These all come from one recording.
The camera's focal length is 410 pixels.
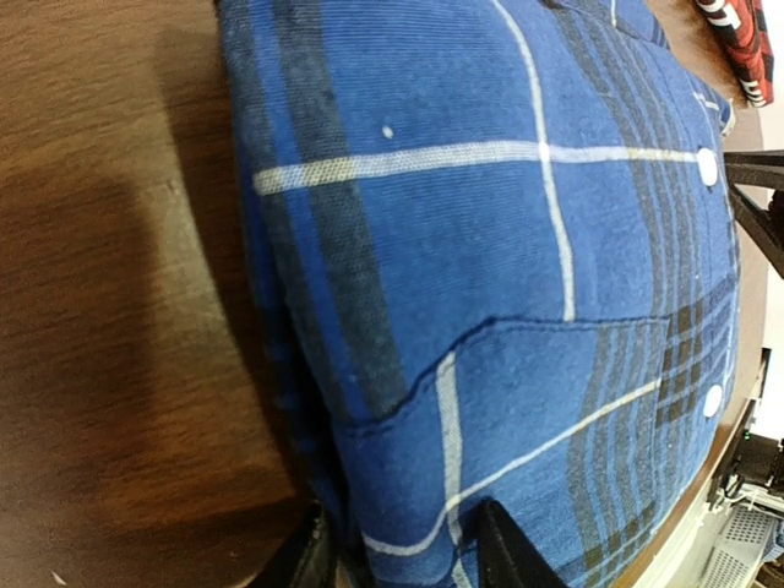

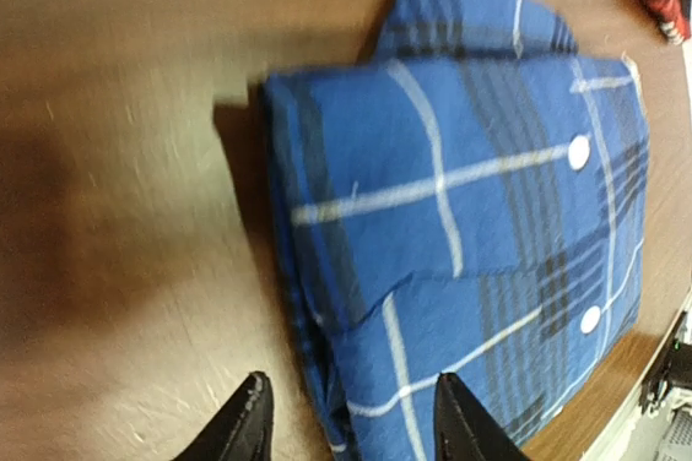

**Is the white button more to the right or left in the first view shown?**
right

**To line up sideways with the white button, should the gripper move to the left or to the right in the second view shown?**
right

